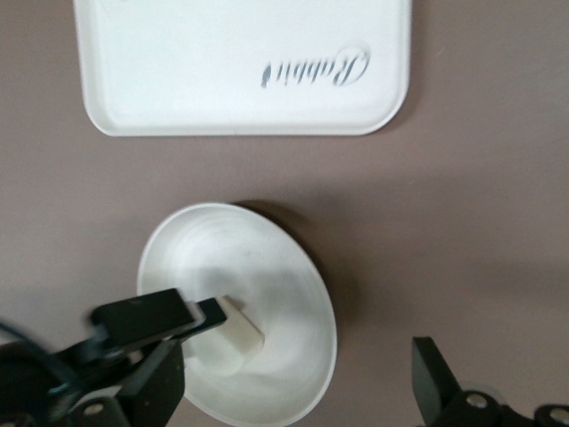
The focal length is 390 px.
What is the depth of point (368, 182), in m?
0.279
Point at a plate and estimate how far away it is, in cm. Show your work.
Location: (211, 249)
Opposite edges: (193, 206), (293, 422)
Size in pixels = √((293 - 193)² + (422 - 206)²) = 238 px
Physical size ≈ 18.8 cm
Depth = focal length × physical size / size in pixels = 390 × 18.8 / 238 = 30.8 cm
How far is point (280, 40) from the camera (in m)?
0.283
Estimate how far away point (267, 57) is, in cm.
28.9
